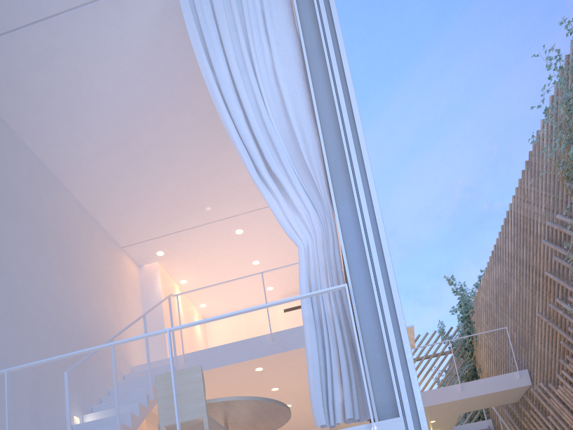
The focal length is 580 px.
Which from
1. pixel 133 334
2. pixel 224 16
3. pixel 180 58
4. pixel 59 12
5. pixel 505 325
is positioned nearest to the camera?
pixel 224 16

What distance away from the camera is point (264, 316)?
225 inches

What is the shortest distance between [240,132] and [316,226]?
1.85 feet

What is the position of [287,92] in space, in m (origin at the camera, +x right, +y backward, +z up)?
(0.01, -2.71, 0.45)

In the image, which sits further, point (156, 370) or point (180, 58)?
point (156, 370)

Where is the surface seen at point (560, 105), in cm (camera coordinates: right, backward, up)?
(187, -448, 69)

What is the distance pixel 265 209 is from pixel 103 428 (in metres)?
2.22

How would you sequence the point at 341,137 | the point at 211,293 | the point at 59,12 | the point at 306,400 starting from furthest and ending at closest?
1. the point at 211,293
2. the point at 306,400
3. the point at 59,12
4. the point at 341,137

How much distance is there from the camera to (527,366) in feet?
18.3

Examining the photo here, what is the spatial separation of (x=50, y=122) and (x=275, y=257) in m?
2.05

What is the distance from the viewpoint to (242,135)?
2662 millimetres

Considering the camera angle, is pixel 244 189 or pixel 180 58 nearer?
pixel 180 58

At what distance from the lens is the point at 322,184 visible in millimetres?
2451

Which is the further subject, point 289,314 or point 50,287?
point 289,314

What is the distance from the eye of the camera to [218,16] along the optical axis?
305cm

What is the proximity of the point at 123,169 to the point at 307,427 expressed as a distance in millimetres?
2905

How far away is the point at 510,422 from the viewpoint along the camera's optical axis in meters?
6.00

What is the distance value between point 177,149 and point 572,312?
304cm

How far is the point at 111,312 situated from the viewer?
421cm

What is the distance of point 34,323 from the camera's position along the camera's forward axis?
10.6 ft

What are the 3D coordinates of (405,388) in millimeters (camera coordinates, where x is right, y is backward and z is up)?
(382, -1791, -522)

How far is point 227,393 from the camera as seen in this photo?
4.45 m

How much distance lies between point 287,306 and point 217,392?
1.49 metres
